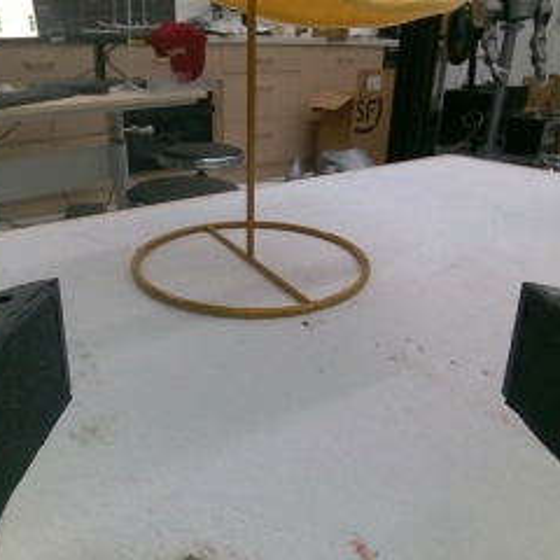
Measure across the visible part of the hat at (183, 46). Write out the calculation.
True span ≈ 12.7 cm
Edge pixels: (171, 59), (199, 31)
Apparent span = √((199 - 171)² + (59 - 31)²) = 40 px
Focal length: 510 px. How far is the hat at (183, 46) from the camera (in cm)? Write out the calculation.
Depth = focal length · true span / apparent span = 510 · 12.7 / 40 = 161.9 cm
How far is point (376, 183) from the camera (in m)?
0.552
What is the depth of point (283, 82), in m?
2.886
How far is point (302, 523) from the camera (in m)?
0.158
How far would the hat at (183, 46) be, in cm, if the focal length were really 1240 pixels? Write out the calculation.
Depth = focal length · true span / apparent span = 1240 · 12.7 / 40 = 393.7 cm
